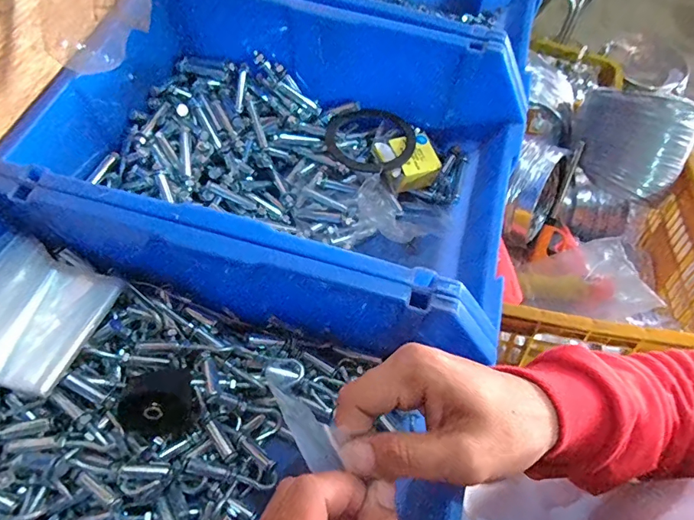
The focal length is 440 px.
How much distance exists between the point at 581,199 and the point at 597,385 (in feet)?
2.110

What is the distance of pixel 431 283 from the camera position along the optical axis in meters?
0.327

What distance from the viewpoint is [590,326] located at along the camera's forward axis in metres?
0.490

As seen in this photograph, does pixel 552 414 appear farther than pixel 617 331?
No

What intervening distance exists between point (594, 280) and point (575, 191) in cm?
25.4

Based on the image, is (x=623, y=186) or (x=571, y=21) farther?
(x=571, y=21)

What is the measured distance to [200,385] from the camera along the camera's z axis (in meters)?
0.382

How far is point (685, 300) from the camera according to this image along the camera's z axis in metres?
0.608

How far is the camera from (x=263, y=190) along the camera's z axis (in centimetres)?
53.2

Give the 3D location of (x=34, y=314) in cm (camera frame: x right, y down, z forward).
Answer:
(-27.6, 4.8, 38.6)

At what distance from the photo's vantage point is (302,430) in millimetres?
407

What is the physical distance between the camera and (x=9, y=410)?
36.3 centimetres

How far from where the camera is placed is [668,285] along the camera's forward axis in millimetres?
653

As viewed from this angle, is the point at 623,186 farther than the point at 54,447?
Yes

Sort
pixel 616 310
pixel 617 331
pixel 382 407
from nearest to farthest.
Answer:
pixel 382 407 < pixel 617 331 < pixel 616 310

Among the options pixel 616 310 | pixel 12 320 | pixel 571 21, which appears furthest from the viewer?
pixel 571 21

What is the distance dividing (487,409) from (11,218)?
1.333ft

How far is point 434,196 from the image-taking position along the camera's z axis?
1.788 ft

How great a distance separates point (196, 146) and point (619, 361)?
1.477 feet

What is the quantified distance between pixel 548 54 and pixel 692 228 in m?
0.872

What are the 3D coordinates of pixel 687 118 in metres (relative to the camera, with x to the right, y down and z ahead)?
(0.478, -0.199, 0.619)

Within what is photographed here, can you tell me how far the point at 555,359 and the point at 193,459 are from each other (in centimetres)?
30.2

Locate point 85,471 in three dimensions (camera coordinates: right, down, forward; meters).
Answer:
(-0.202, 0.164, 0.338)
